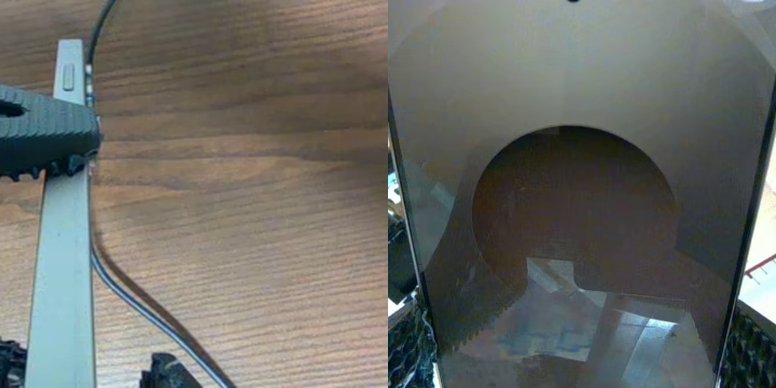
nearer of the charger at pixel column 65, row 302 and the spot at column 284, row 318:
charger at pixel column 65, row 302
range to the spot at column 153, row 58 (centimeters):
35.0
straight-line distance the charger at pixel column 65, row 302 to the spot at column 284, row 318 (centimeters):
26.0
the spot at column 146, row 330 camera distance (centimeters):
30.7
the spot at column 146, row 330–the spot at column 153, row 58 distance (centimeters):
17.8
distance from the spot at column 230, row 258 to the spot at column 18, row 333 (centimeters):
13.8
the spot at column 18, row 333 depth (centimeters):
29.4
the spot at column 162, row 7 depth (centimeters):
36.1
